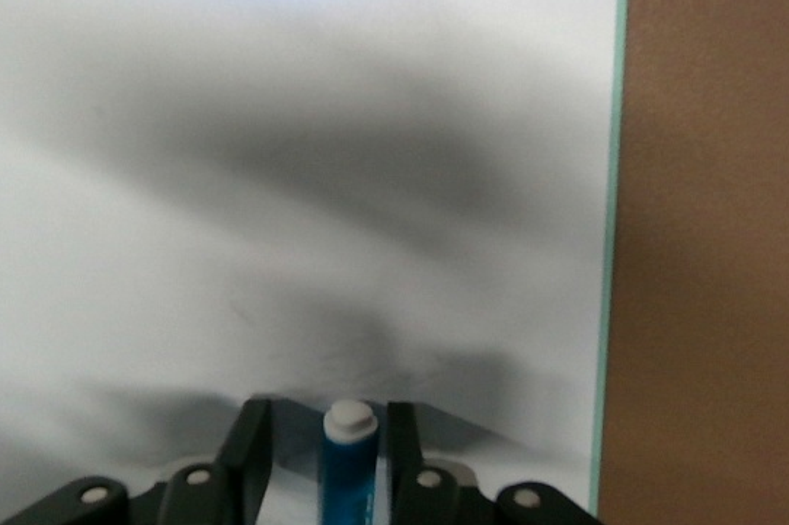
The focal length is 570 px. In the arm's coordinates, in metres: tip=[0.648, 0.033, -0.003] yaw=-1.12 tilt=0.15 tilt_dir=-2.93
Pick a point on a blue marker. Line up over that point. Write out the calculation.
Blue marker: at (345, 492)
Spot straight below the gripper: (330, 437)
Offset right in the picture ≈ 0.005 m
Offset up in the picture ≈ -0.006 m
Picture right, in the arm's axes = (cos(yaw), sin(yaw)) = (cos(-1.12), sin(-1.12)) = (0.436, -0.900)
Picture up, in the arm's axes = (-sin(yaw), cos(yaw)) = (0.900, 0.436)
Move = offset right * picture right + offset up * picture up = 0.005 * (0.436, -0.900) + (-0.006) * (0.900, 0.436) = (-0.003, -0.007) m
New position = tip + move = (0.648, 0.033) + (-0.003, -0.007) = (0.645, 0.026) m
Distance to move = sqrt((-0.003)^2 + (-0.007)^2) = 0.008 m
Already lined up (within 0.02 m)? 0.008 < 0.02, so yes
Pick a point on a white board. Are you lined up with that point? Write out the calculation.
White board: at (264, 99)
Spot straight below the gripper: (330, 437)
Offset right in the picture ≈ -0.014 m
Offset up in the picture ≈ 0.096 m
Picture right, in the arm's axes = (cos(yaw), sin(yaw)) = (cos(-1.12), sin(-1.12)) = (0.436, -0.900)
Picture up, in the arm's axes = (-sin(yaw), cos(yaw)) = (0.900, 0.436)
Move = offset right * picture right + offset up * picture up = -0.014 * (0.436, -0.900) + 0.096 * (0.900, 0.436) = (0.080, 0.054) m
New position = tip + move = (0.648, 0.033) + (0.080, 0.054) = (0.728, 0.087) m
Distance to move = sqrt(0.080^2 + 0.054^2) = 0.097 m
Lined up (within 0.02 m)? 0.097 >= 0.02, so no
